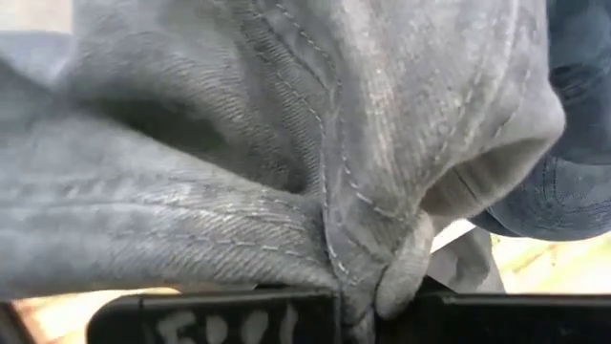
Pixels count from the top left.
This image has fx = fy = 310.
As seen in the photo, which lies farther from the camera: the surface at <47, 326> or the surface at <476, 97>? Return JSON. -> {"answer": "surface at <47, 326>"}
Is the surface at <402, 105> less than 50 mm away from where the picture was taken? Return JSON. -> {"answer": false}
Quick one: depth of the surface at <522, 31>? Answer in mm. Return JSON. -> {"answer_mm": 72}
Guess how far the surface at <96, 174> is from the lens. Answer in mm. Return JSON. -> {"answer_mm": 78}
What's the 3D distance the surface at <522, 31> to the surface at <476, 97>? Answer in mm. Return JSON. -> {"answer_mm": 22}
Work out how far the surface at <47, 326> is from the surface at <118, 103>. Answer in mm. Return JSON. -> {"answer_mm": 389}
